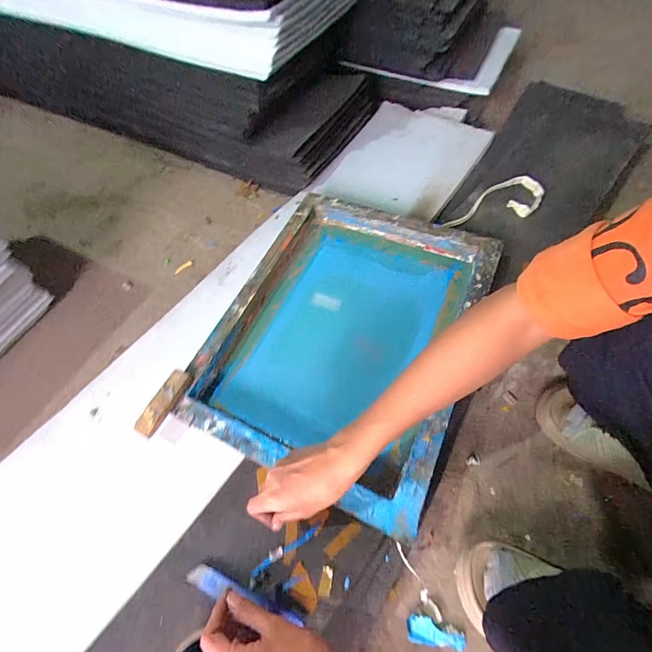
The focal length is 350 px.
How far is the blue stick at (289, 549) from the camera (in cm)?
41.5
